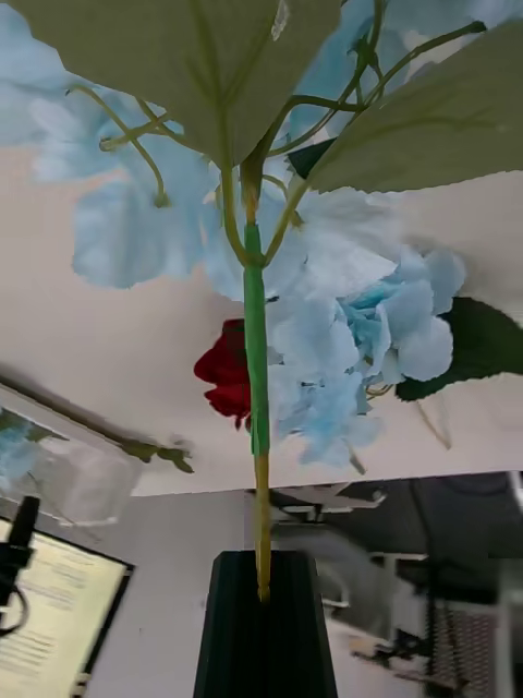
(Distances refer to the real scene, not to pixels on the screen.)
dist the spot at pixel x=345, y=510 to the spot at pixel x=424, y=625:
132.2 cm
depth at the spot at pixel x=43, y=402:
64.8 cm
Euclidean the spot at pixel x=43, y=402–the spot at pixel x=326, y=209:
57.0 cm
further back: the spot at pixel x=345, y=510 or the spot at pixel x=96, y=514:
the spot at pixel x=345, y=510
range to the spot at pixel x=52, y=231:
33.2 cm
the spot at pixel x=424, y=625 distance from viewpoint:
342.7 cm
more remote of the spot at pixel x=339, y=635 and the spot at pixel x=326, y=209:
the spot at pixel x=339, y=635
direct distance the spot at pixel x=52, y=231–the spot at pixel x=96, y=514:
50.8 cm
